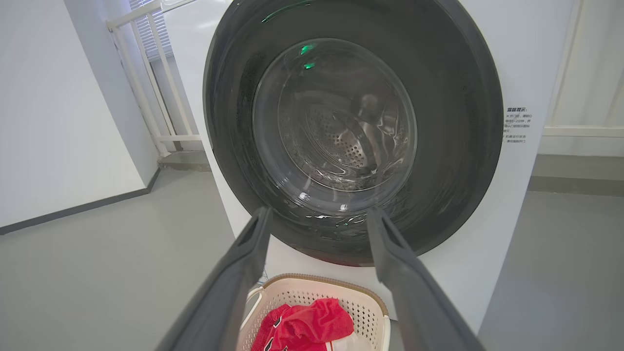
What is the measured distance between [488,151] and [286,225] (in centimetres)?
35.3

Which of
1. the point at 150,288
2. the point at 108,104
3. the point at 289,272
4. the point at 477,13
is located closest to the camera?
the point at 477,13

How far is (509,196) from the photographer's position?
1.068ft

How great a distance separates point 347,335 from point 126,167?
1488 mm

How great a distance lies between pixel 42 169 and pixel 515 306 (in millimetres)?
2043

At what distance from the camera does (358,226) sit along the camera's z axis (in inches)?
16.44

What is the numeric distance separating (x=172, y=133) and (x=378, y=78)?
5.520ft

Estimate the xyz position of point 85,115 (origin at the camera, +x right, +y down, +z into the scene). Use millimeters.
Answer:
(-1165, -301, 1211)

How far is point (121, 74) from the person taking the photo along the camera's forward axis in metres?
1.428

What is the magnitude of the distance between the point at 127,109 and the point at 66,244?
0.824m

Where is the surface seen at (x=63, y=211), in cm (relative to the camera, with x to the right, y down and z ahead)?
(-138.8, 21.7, 130.3)

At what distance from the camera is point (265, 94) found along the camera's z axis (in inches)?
16.60

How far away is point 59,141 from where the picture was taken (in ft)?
3.932

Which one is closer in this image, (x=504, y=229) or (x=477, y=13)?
(x=477, y=13)

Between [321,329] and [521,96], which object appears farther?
[321,329]

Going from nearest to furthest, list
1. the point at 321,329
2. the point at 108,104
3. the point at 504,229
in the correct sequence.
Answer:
the point at 504,229, the point at 321,329, the point at 108,104

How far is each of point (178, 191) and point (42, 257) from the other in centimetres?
62.1

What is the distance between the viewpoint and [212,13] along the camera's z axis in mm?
381

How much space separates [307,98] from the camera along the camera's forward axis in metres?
0.414

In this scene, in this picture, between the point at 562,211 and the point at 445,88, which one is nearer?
the point at 445,88

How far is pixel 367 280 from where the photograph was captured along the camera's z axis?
502 millimetres

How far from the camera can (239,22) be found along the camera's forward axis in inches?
13.47

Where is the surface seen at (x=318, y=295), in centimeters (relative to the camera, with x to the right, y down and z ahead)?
(2.2, 28.1, 54.5)
